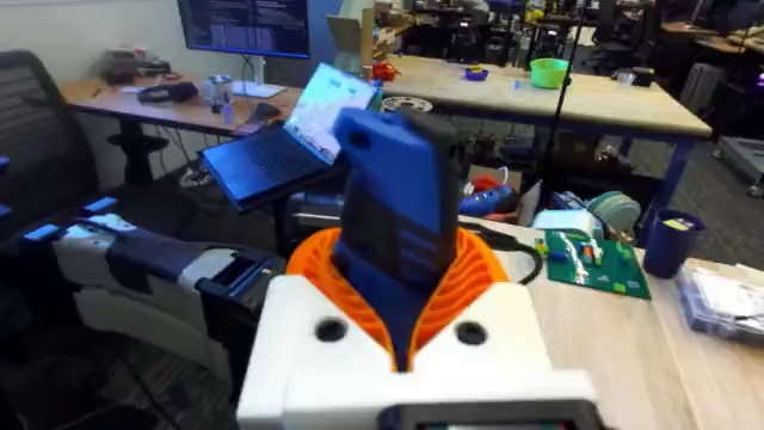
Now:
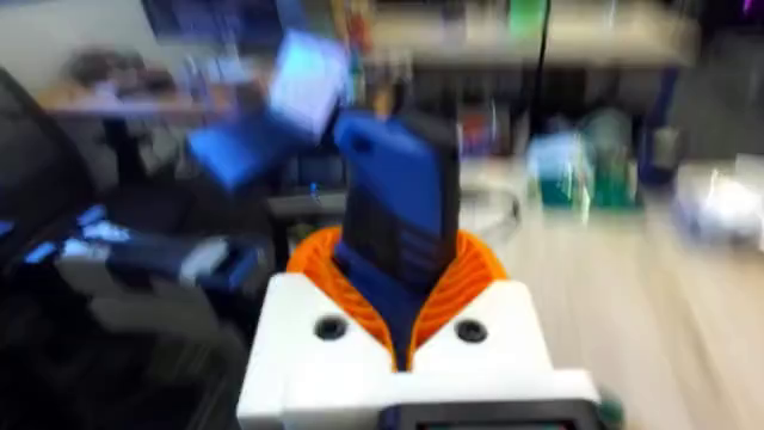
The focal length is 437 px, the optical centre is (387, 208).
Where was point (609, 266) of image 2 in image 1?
[609, 347]
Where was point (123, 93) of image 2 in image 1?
[145, 98]
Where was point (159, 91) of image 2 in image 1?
[181, 102]
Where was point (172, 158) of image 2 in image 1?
[179, 173]
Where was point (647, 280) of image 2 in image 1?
[647, 367]
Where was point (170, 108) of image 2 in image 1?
[188, 119]
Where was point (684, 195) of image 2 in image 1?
[688, 281]
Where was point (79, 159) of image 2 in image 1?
[89, 154]
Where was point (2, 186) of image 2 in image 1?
[8, 169]
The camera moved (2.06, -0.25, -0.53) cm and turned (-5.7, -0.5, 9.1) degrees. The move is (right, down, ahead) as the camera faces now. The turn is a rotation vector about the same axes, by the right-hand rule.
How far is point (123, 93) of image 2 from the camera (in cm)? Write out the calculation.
Match in image 1: (145, 98)
Lens distortion: small
Corrected for the turn = (145, 98) rotated by (5.7, 0.5, -9.1) degrees = (126, 92)
Parallax in x = 126 − 123 = 3 px, too small to triangulate
Estimated depth ≈ 179.2 cm
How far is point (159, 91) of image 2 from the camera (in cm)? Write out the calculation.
Match in image 1: (181, 102)
Lens distortion: small
Corrected for the turn = (181, 102) rotated by (5.7, 0.5, -9.1) degrees = (162, 90)
Parallax in x = 162 − 159 = 3 px, too small to triangulate
Estimated depth ≈ 179.7 cm
